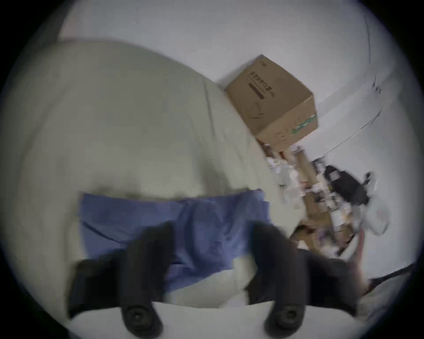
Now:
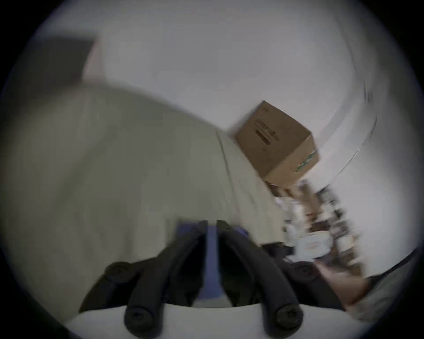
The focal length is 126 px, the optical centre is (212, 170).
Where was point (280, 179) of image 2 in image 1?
[274, 139]
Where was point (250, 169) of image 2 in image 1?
[241, 124]
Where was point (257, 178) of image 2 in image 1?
[248, 135]
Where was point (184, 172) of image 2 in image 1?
[149, 118]
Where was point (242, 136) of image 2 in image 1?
[232, 88]
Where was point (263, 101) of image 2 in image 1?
[261, 55]
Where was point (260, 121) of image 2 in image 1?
[255, 74]
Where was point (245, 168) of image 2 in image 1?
[234, 121]
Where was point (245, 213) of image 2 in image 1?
[228, 170]
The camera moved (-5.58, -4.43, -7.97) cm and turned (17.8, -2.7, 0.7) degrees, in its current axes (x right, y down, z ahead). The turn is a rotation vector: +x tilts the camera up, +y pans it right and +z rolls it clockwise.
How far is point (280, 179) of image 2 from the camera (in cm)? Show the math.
Same point in image 1: (274, 139)
Lens distortion: too large to triangulate
Depth ~ 96.1 cm
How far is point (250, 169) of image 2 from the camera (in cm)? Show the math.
Same point in image 1: (241, 124)
Lens distortion: small
With the camera's turn undone = (241, 124) rotated by (-17.8, 2.7, -0.7) degrees = (245, 164)
Parallax in x = 245 - 250 = -5 px, too small to triangulate
Depth ~ 82.1 cm
